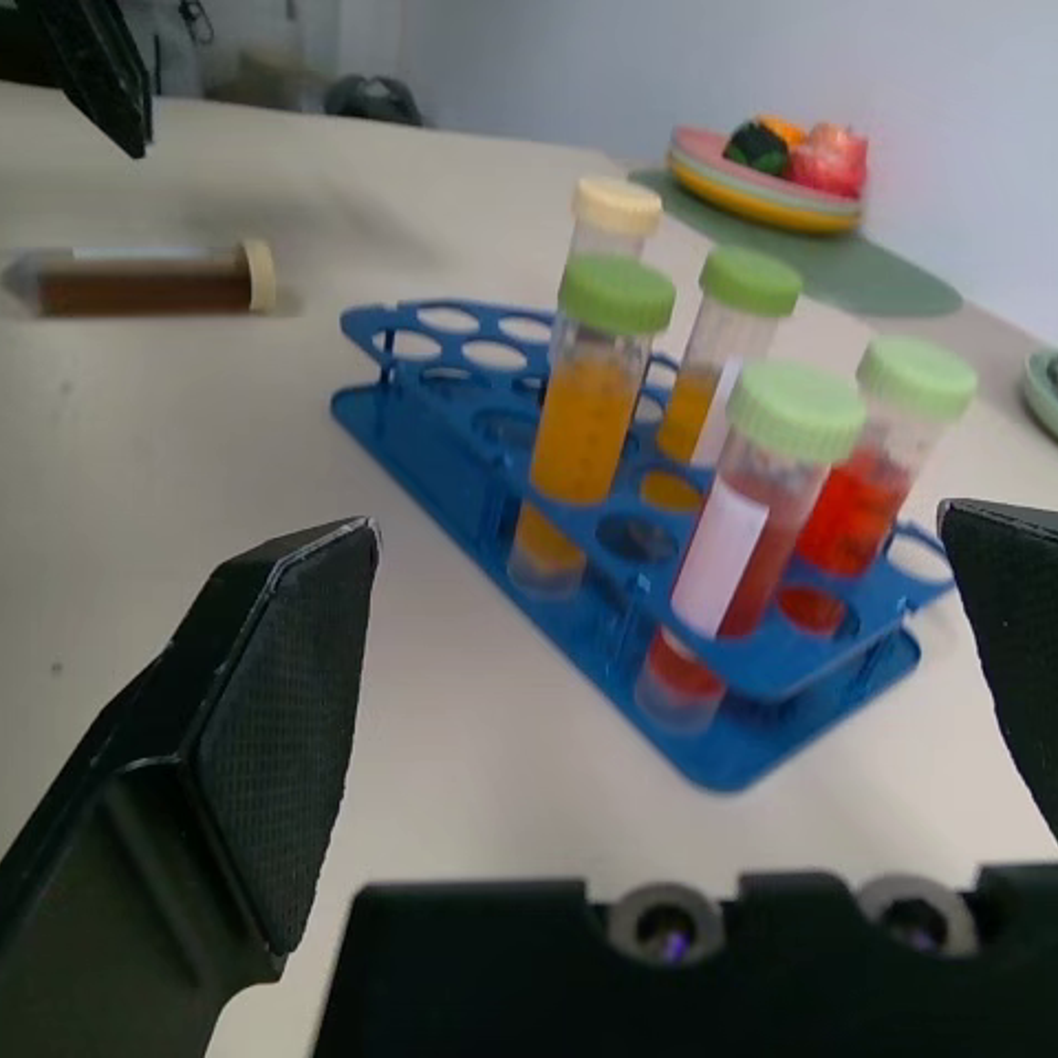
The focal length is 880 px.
How wide should I open the fingers to get around the green cap at column 801, row 413? I'd put it at 3.2 centimetres.
